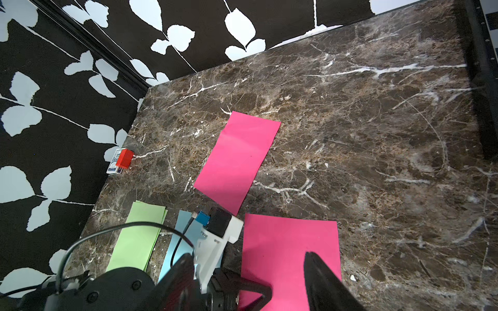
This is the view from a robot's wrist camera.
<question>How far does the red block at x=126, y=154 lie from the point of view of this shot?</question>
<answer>Roughly 601 mm.</answer>
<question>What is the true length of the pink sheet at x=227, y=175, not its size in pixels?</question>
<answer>Roughly 206 mm.</answer>
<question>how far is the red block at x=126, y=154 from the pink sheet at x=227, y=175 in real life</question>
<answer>Roughly 424 mm.</answer>
